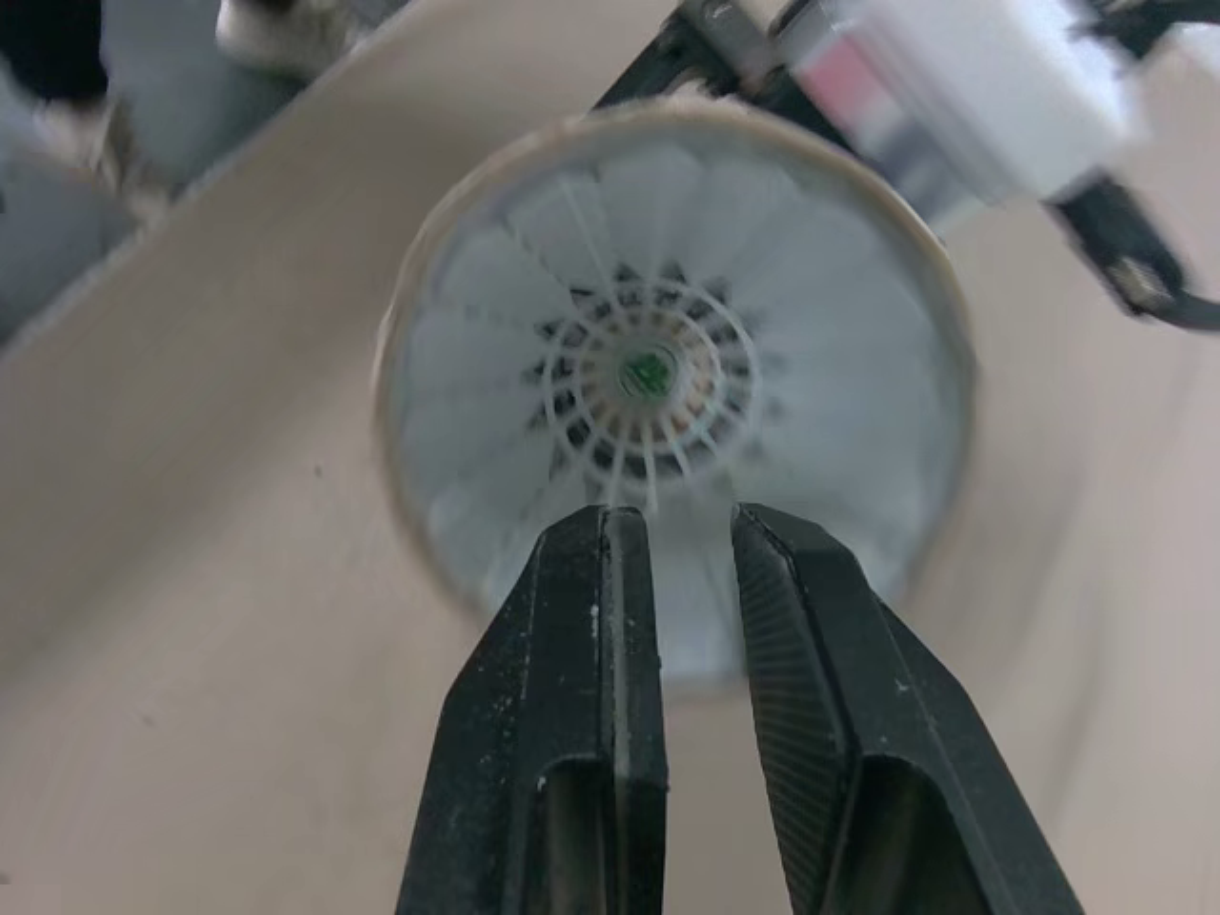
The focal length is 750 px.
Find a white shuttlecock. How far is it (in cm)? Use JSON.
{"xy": [675, 313], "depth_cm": 12.5}
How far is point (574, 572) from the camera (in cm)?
7.4
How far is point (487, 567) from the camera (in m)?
0.111
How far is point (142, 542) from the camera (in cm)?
16.7
